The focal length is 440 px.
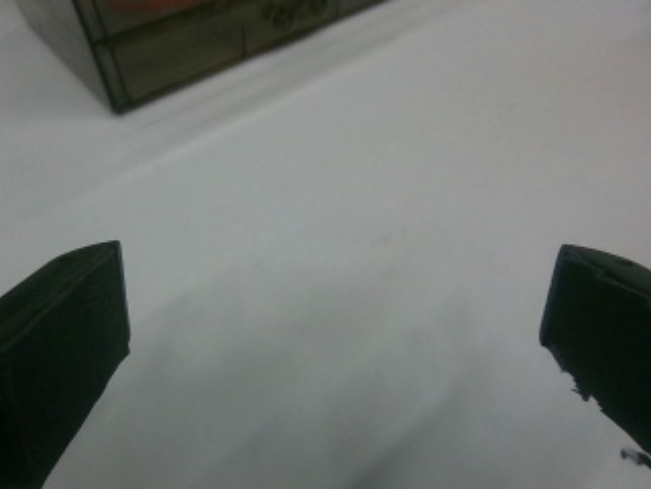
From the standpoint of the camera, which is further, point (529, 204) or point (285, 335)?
point (529, 204)

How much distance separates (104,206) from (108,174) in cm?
2.0

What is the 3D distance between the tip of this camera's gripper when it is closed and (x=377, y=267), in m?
0.061

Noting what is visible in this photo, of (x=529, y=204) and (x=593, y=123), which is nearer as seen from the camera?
(x=529, y=204)

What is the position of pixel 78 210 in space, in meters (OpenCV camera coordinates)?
(-0.105, -0.014, 0.180)

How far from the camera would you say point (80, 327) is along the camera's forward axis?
71 millimetres

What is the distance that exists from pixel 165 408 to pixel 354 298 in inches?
2.92

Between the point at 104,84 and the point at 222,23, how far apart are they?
0.069 metres

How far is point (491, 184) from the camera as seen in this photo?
203mm

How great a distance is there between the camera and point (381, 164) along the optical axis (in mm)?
207

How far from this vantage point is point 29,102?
22.2 centimetres

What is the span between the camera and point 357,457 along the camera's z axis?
131 mm

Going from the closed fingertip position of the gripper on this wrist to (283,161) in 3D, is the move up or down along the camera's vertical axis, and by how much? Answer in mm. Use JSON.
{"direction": "up", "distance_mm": 46}

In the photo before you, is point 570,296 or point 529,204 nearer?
point 570,296

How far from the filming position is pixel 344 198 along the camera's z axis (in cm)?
19.2

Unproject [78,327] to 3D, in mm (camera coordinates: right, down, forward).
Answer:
(-41, 14, 70)

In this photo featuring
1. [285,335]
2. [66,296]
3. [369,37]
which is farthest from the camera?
[369,37]

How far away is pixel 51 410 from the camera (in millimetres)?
64

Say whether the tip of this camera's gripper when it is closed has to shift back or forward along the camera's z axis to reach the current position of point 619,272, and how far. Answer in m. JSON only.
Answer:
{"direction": "back", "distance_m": 0.036}

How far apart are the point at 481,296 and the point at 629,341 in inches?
3.68

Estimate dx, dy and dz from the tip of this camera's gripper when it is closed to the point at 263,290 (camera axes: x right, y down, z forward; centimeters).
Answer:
(-2.4, 0.9, 4.9)

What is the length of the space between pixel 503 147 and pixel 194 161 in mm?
147

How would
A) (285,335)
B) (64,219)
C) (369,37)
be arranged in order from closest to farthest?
(285,335), (64,219), (369,37)

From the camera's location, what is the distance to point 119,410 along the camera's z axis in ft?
0.437

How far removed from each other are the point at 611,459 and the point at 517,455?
27 mm

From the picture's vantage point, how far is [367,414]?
13.9cm

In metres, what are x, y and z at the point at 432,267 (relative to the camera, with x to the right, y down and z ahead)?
(0.041, 0.009, 0.173)
